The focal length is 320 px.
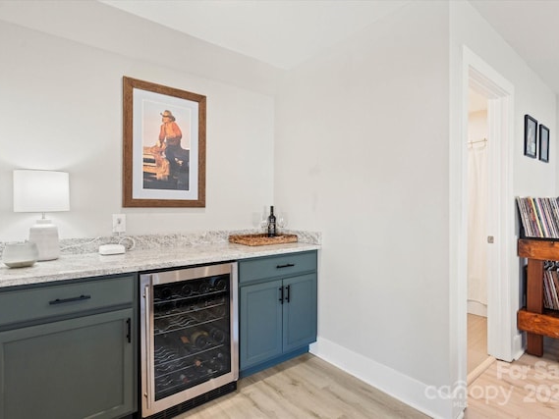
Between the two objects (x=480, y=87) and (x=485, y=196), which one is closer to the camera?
(x=480, y=87)

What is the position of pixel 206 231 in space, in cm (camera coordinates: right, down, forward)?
(-63, 19, 275)

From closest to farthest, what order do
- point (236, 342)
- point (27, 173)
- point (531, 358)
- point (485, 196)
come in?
point (27, 173)
point (236, 342)
point (531, 358)
point (485, 196)

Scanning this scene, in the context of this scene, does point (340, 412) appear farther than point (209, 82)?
No

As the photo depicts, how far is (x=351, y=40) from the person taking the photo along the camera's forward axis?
7.83ft

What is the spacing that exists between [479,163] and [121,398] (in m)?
4.02

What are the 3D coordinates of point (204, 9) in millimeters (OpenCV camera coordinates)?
(-464, -1246, 1987)

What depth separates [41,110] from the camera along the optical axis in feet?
6.66

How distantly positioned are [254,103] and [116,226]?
1673 millimetres

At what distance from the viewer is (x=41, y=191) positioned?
5.97 feet

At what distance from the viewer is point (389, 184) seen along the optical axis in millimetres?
2130

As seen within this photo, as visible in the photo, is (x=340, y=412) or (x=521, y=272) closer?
(x=340, y=412)

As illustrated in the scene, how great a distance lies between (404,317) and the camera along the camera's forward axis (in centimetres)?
204

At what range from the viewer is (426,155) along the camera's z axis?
1918mm

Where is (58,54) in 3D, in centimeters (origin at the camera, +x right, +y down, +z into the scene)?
(-143, -100, 208)

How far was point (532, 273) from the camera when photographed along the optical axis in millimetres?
2630

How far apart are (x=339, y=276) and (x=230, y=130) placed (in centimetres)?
162

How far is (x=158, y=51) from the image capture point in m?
2.29

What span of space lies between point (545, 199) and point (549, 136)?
1151 mm

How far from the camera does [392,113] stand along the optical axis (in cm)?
211

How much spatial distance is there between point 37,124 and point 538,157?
416 cm

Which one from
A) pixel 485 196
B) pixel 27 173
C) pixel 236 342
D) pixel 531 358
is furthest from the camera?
pixel 485 196

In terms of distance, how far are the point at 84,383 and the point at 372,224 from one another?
1904 mm
